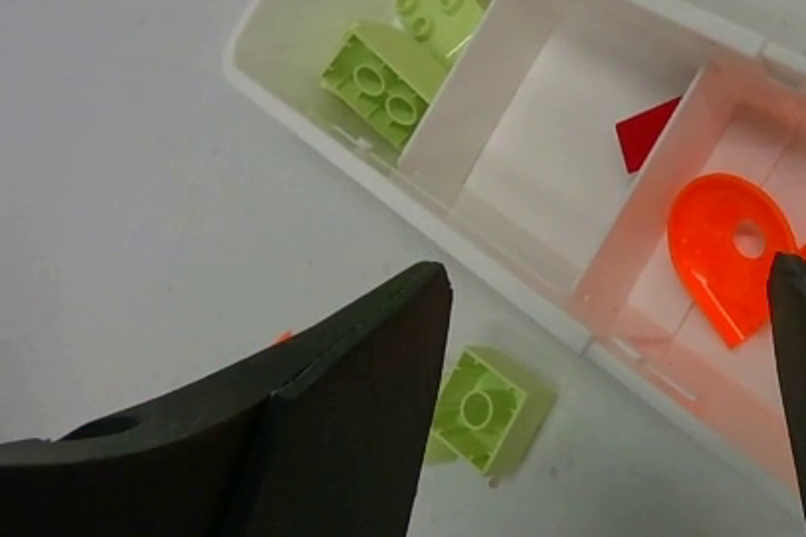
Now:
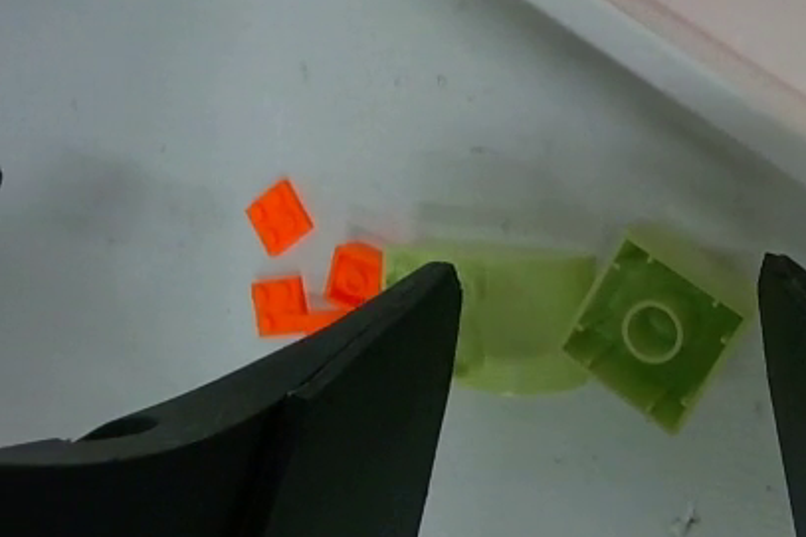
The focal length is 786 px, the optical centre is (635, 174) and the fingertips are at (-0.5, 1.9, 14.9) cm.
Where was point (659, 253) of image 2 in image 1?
[484, 360]
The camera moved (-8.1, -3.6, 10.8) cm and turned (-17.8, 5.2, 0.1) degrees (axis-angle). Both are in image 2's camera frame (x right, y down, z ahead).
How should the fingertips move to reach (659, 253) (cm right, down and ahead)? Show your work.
In image 1: (484, 360)
Lens distortion: small
Corrected for the turn = (484, 360) rotated by (17.8, -5.2, -0.1) degrees = (413, 114)
Parallax in x = 413 − 659 = -246 px
Pixels from centre = 413 − 635 = -222 px
Depth = (focal length × move right − pixels from centre × move ahead) / parallax = (786 × (-8.1) − (-222) × 10.8) / (-246) = (-6366.6 − (-2397.6)) / (-246) = -3969 / (-246) = 16.1 cm
Right of the camera = (x − centre x) × depth / focal length = (659 − 635) × 16.1 / 786 = 0.5 cm
Down from the camera = (y − centre y) × depth / focal length = (253 − 174) × 16.1 / 786 = 1.6 cm
Offset = (right, down, depth) − fingertips = (0.5, 1.6, 16.1) − (-0.5, 1.9, 14.9) = (1.0, -0.3, 1.2) cm
Would the fingertips close on that exact spot? maybe
